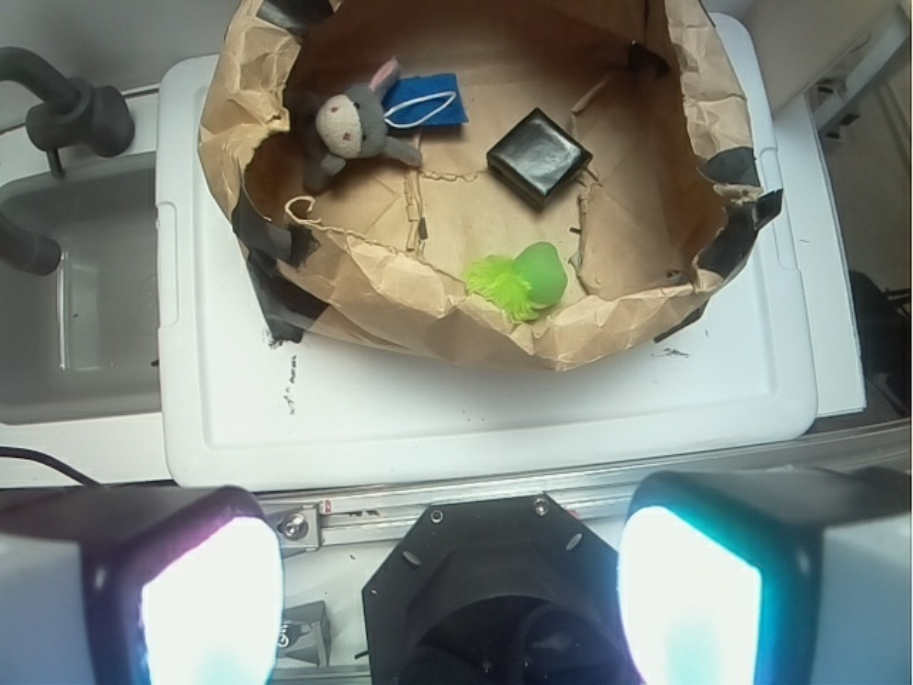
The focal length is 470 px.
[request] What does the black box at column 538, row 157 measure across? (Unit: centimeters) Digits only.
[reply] 4.5
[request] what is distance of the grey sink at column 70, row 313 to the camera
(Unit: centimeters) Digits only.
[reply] 30.2
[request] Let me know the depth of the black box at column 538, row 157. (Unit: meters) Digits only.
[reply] 0.277
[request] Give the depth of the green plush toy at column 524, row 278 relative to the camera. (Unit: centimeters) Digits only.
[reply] 26.5
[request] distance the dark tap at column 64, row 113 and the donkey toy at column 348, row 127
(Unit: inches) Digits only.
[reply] 7.6
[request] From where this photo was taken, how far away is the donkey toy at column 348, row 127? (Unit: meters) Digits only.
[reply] 0.257
